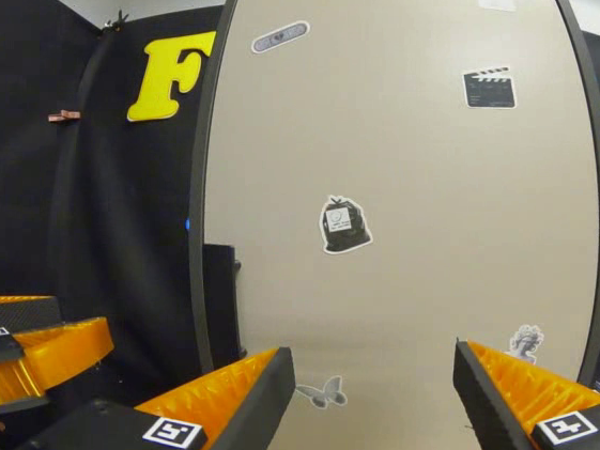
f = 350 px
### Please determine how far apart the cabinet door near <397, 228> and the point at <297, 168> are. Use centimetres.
9.7 centimetres

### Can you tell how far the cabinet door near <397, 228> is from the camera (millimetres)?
246 millimetres

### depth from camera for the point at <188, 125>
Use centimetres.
79.9 centimetres

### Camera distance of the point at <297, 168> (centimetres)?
27.5 centimetres

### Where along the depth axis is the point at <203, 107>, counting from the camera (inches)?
12.2 inches

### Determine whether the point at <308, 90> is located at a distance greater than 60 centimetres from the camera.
No

